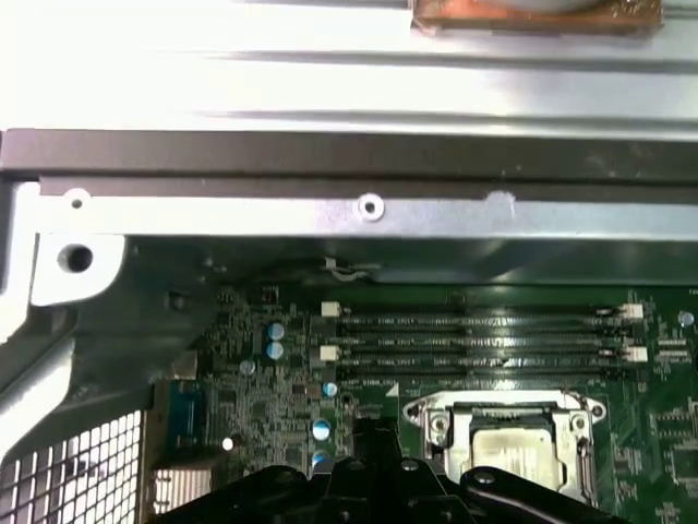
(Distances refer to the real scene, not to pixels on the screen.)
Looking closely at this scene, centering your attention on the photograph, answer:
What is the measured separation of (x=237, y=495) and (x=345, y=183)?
0.07 metres

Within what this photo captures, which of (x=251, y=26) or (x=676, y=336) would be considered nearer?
(x=676, y=336)

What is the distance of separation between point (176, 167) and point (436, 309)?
172 millimetres

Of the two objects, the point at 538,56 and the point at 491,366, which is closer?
the point at 491,366

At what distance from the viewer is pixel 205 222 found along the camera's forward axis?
7.3 cm

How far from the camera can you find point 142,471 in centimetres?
17.4

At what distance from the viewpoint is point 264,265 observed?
6.85 inches

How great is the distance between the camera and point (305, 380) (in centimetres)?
21.6

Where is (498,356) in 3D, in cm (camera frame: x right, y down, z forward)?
(7.7, 4.5, 22.0)

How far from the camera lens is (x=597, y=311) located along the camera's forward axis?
223 millimetres

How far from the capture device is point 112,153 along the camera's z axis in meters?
0.07

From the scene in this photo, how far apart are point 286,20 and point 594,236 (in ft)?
0.82

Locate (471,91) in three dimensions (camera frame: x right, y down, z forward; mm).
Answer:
(74, -106, 258)

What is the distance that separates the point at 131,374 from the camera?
12.9 centimetres

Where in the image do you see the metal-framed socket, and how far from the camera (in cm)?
(506, 420), 21.2 cm

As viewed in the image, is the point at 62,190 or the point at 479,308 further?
the point at 479,308

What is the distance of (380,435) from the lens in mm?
132

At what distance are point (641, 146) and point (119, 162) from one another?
92 mm
